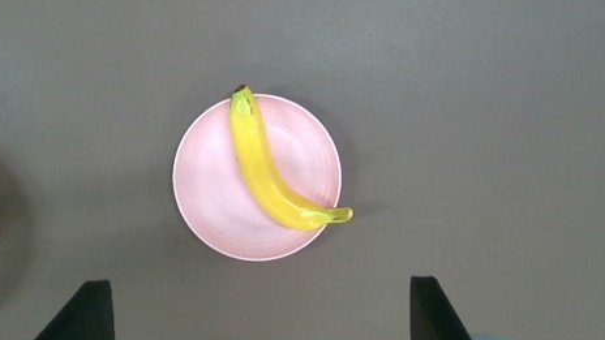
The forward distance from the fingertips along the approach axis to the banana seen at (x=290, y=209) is 15.8 inches.
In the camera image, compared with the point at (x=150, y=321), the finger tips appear higher.
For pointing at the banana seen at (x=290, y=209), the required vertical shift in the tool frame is down.
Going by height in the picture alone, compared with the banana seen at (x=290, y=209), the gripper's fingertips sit lower.
